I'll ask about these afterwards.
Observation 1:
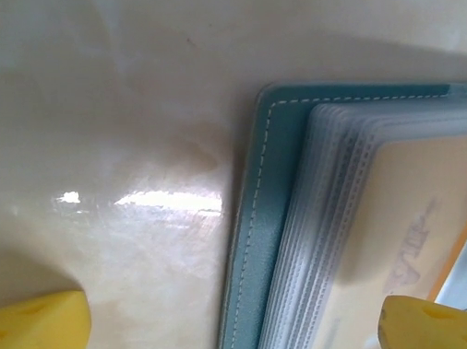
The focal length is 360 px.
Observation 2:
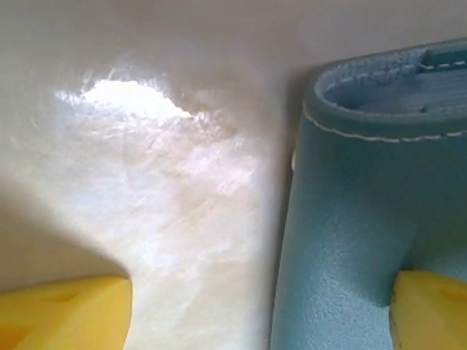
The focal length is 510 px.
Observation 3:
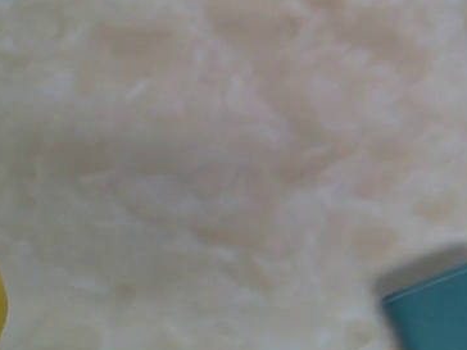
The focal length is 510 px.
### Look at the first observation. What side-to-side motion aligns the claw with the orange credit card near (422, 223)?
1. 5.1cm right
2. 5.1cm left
1

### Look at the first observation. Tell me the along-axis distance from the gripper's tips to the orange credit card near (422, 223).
1.4cm.

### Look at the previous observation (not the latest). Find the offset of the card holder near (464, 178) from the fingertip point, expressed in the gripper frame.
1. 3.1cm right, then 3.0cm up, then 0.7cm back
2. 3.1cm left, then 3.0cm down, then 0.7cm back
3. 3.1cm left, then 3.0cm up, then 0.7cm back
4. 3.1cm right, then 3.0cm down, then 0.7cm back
1

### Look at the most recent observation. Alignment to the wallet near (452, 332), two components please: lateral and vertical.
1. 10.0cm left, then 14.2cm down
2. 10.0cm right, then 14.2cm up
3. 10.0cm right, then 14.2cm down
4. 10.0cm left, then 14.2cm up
3

